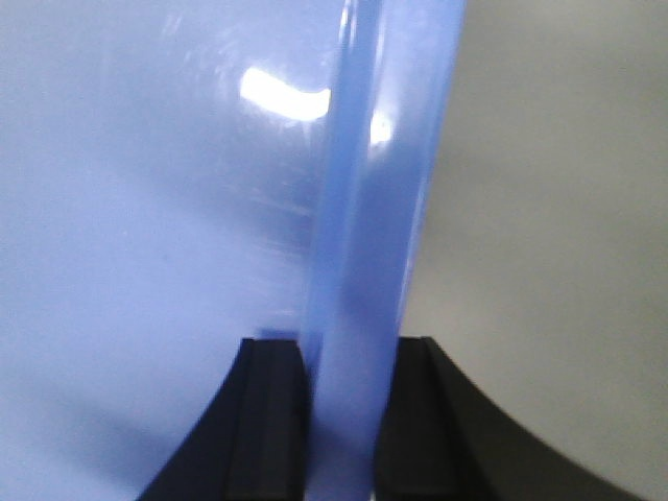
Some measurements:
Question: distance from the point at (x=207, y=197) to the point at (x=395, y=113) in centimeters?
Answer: It comes to 7.6 cm.

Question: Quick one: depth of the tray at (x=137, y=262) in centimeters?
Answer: Looks like 15.5 cm.

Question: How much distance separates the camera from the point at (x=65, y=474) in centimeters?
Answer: I'd estimate 17.4 cm.

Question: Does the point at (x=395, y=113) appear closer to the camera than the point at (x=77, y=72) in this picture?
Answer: yep

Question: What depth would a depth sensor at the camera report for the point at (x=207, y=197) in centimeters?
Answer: It's 15.1 cm away.

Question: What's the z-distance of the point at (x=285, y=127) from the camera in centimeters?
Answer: 14.4 cm.

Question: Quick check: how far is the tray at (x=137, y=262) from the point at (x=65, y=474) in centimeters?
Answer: About 8.1 cm, straight-line.

